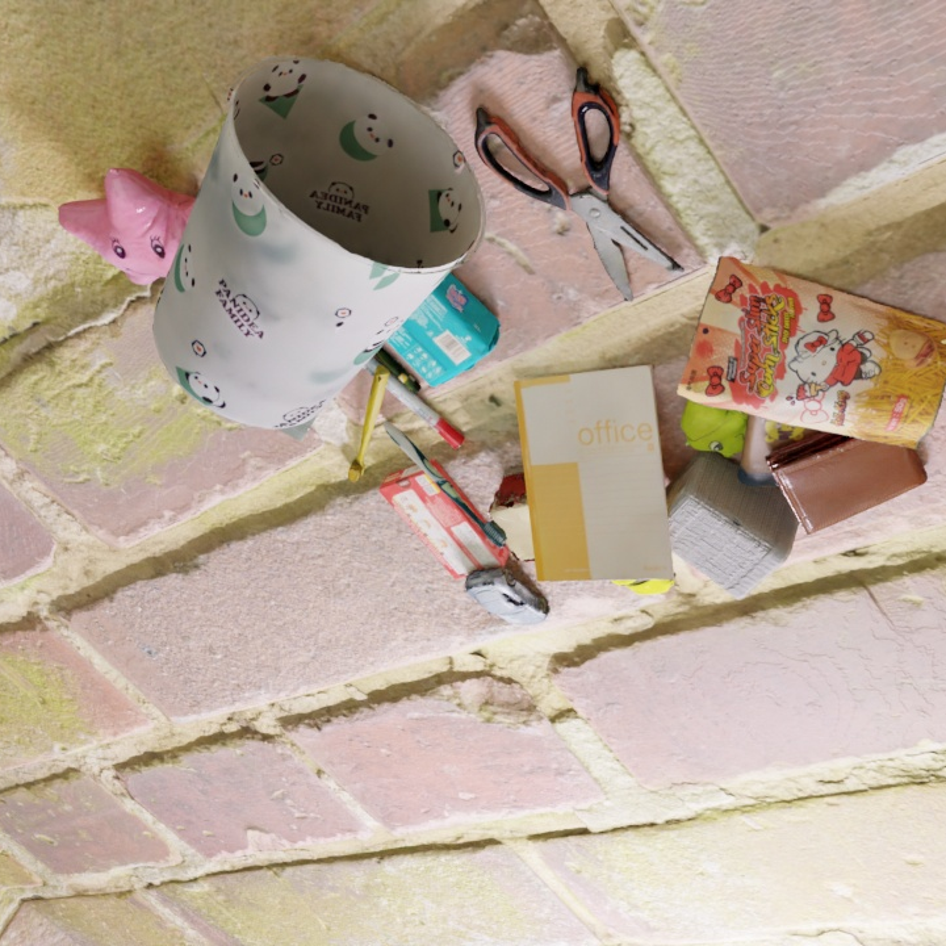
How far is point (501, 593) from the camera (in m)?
1.373
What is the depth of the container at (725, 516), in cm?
117.9
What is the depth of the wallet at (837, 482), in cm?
109.5
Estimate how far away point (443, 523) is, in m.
1.348
